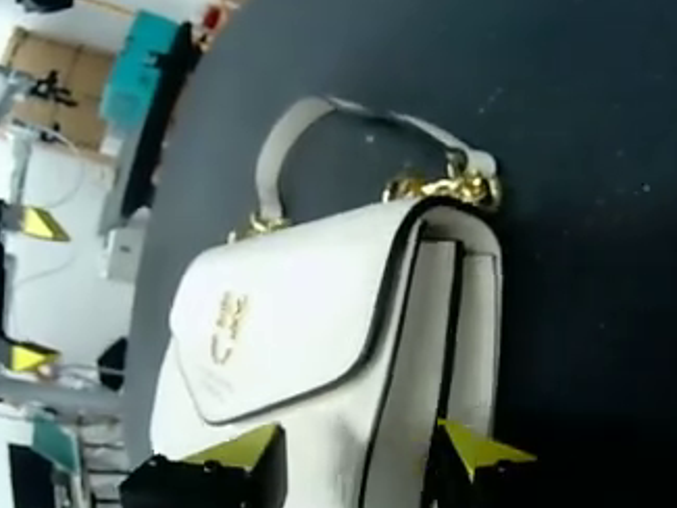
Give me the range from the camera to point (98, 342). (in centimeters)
272 centimeters
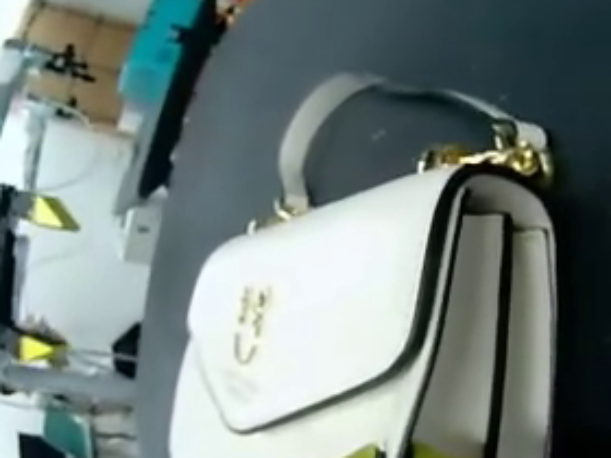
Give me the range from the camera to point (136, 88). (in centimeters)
151 centimeters
